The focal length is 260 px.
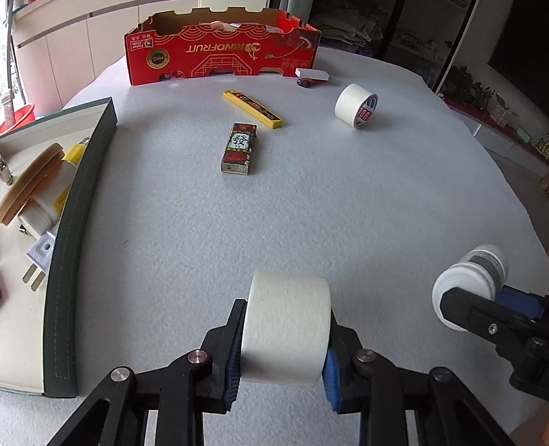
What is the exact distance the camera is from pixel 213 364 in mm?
73

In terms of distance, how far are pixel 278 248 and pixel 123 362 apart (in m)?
0.130

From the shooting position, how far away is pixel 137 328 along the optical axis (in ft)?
0.441

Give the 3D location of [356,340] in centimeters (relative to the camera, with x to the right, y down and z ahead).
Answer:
(3.0, 4.2, 8.4)

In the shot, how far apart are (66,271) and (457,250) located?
32.7 centimetres

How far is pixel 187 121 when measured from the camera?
0.874 ft

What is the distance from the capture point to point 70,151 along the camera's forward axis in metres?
0.196

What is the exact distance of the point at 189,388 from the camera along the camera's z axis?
60mm

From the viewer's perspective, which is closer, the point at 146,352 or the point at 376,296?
the point at 146,352

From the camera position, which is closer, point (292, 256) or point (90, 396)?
point (90, 396)

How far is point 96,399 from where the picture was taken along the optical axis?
4.9cm

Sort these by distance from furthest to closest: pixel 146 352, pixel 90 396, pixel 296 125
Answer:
pixel 296 125, pixel 146 352, pixel 90 396

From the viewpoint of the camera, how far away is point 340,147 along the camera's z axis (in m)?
0.271

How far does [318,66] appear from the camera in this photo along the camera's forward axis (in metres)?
0.437

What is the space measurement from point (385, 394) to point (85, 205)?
0.226 m

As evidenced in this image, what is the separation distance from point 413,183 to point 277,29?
328 mm

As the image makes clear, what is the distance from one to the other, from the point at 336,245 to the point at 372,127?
21.0 centimetres

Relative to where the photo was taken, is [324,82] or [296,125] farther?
[324,82]

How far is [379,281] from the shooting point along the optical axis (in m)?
0.178

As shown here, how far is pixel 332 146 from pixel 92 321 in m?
0.270

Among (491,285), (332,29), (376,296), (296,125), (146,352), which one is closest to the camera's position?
(491,285)

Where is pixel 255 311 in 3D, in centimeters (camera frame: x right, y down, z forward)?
(-0.7, 3.0, 8.6)

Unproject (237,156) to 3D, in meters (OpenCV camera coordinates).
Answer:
(-0.032, -0.058, 0.221)
